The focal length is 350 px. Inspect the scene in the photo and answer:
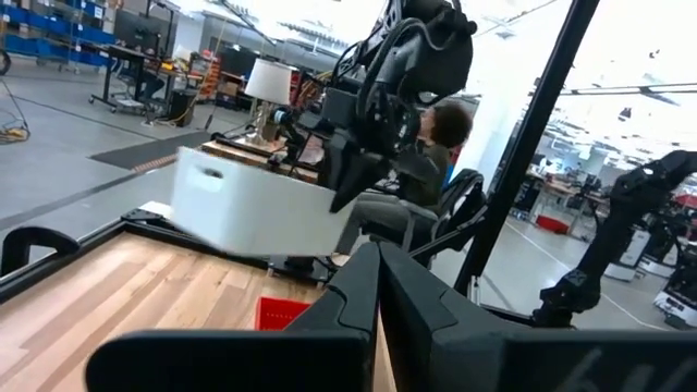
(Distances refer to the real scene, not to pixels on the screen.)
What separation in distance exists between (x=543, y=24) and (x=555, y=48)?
4.444 m

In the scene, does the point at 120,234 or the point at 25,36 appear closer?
the point at 120,234

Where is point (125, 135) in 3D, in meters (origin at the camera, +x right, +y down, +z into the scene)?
(-2.682, -0.759, 4.166)

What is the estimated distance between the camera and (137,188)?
2.925 metres

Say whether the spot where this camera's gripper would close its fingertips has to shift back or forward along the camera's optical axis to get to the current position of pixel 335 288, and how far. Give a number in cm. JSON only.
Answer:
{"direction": "back", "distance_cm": 3.7}

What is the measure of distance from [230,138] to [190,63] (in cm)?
382.6

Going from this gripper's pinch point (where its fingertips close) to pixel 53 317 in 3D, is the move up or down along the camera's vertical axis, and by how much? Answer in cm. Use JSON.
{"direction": "down", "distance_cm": 13.6}

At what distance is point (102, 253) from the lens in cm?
61.7

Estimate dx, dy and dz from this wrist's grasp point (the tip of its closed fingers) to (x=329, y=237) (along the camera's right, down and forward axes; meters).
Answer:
(-0.035, 0.025, 0.293)

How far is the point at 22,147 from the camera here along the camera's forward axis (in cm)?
303.8

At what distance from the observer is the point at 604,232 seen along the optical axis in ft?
2.458

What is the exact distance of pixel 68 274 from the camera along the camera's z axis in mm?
539

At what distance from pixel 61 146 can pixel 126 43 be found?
2.368 meters

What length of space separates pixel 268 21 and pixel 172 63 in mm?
1497

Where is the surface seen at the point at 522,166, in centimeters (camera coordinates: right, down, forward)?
(33.6, -6.5, 68.9)

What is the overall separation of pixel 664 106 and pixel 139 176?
573.4 cm

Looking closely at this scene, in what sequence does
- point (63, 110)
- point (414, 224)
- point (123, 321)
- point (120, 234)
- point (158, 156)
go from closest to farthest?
point (123, 321)
point (120, 234)
point (414, 224)
point (158, 156)
point (63, 110)

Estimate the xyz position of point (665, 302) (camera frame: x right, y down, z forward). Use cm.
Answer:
(350.4, 114.5, 388.0)

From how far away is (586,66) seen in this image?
13.738 ft

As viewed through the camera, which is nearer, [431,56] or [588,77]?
[431,56]

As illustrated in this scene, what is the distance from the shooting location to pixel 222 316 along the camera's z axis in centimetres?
56.4

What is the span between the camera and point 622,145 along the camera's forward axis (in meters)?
4.389

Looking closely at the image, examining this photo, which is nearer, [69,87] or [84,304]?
[84,304]

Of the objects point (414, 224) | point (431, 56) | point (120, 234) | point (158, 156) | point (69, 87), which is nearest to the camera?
point (431, 56)

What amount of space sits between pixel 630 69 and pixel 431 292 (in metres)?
5.314

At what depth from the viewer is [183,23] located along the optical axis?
487.9 centimetres

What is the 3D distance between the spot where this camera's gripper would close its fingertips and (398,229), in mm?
1617
